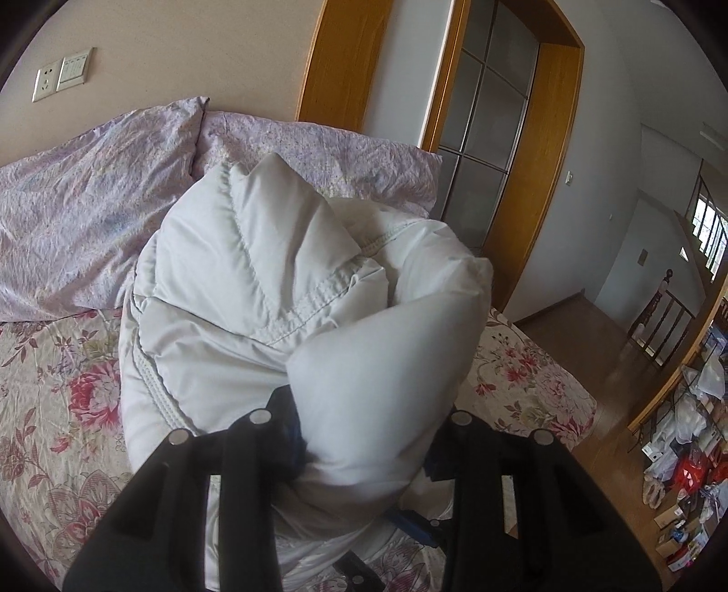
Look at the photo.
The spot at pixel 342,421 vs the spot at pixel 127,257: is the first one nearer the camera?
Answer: yep
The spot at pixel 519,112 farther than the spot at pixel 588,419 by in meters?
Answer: 0.804 meters
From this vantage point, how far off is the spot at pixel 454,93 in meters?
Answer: 0.930 meters
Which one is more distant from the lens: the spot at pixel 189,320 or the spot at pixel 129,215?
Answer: the spot at pixel 129,215
